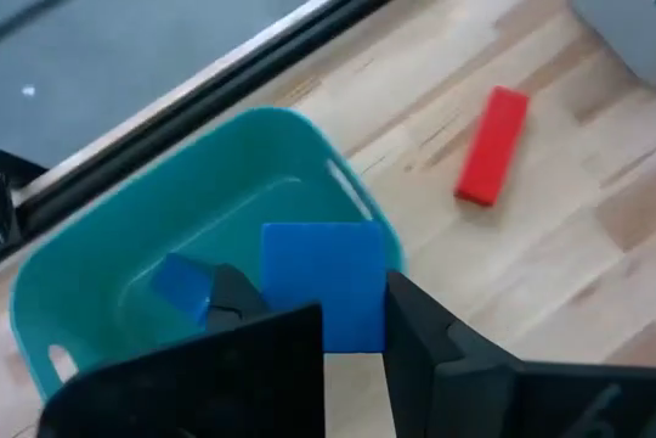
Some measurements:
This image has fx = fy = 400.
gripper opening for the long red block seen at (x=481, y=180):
2.9 cm.
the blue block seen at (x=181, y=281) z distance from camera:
28.1 cm.
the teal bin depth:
29.4 cm.
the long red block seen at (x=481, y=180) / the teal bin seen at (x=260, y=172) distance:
16.3 cm.
